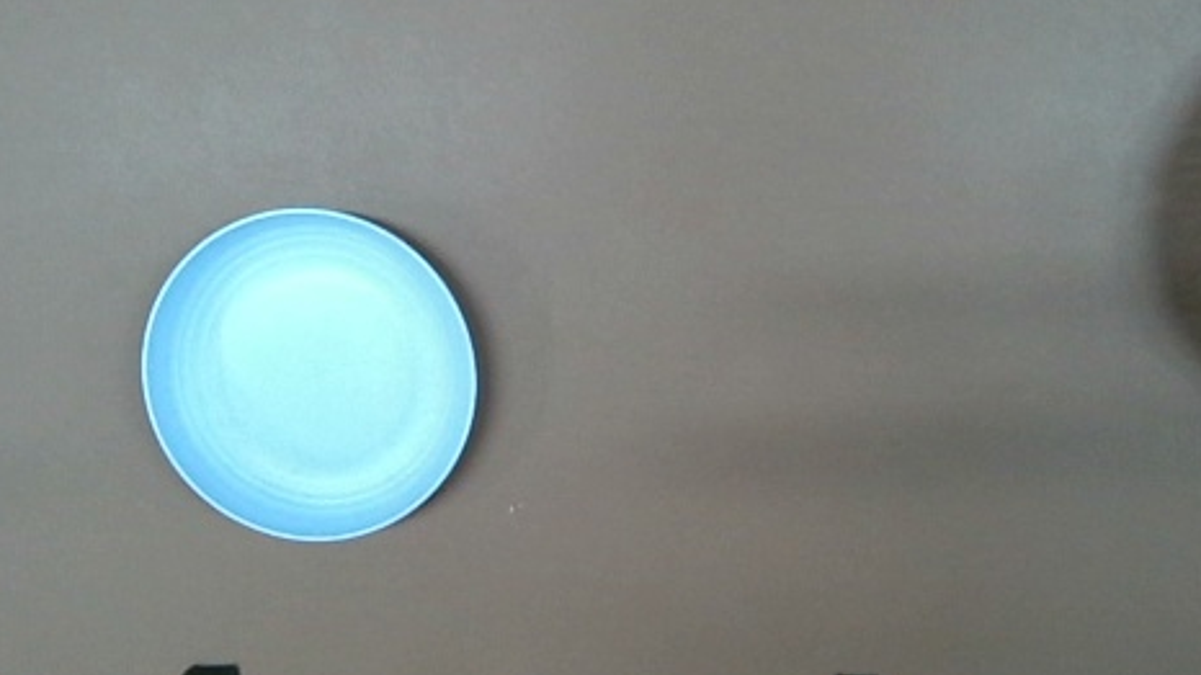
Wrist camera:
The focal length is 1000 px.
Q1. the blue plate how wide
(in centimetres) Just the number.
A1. 19.9

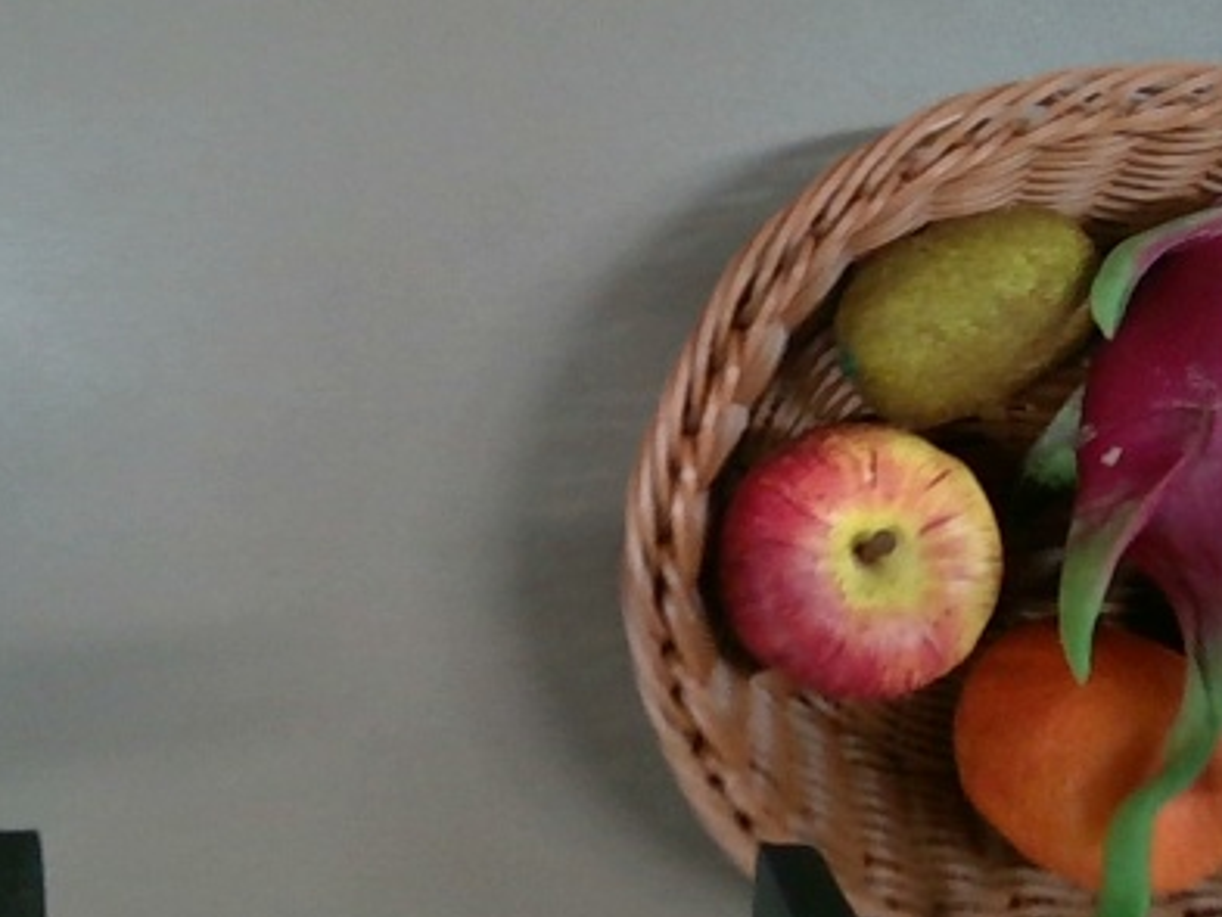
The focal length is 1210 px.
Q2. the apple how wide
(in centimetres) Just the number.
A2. 6.7

